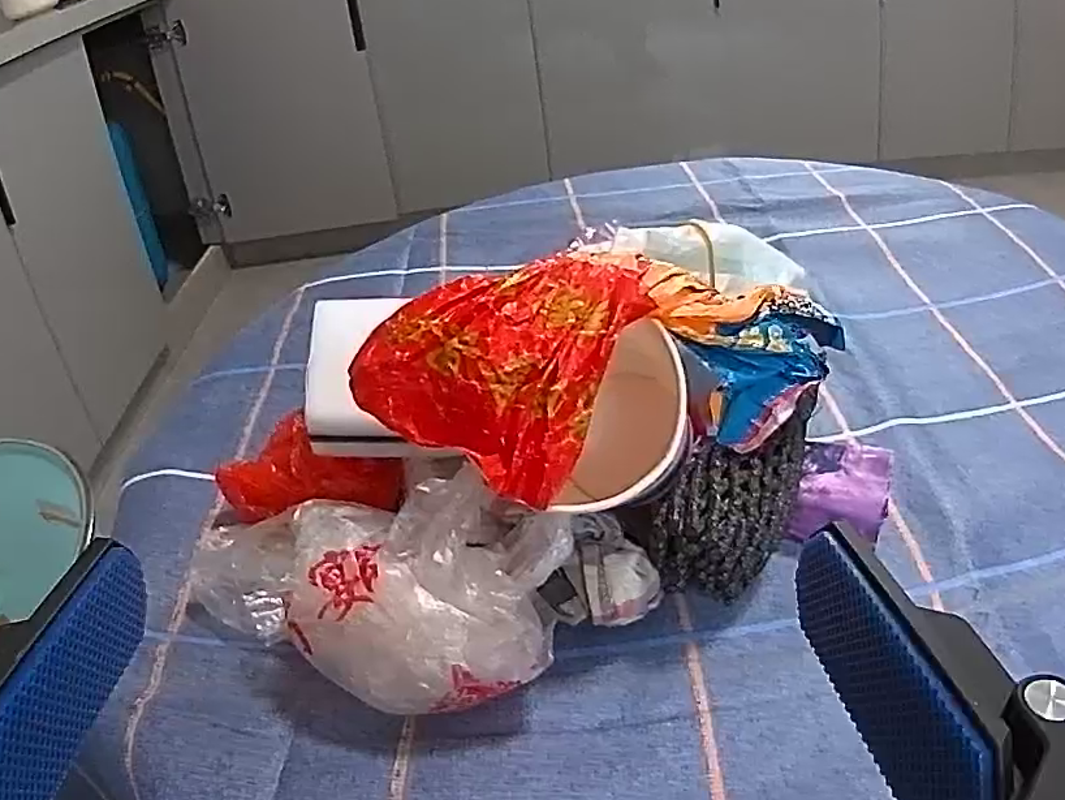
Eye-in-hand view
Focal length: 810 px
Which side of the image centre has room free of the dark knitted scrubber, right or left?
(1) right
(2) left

2

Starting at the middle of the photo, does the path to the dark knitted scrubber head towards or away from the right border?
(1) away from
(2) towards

2

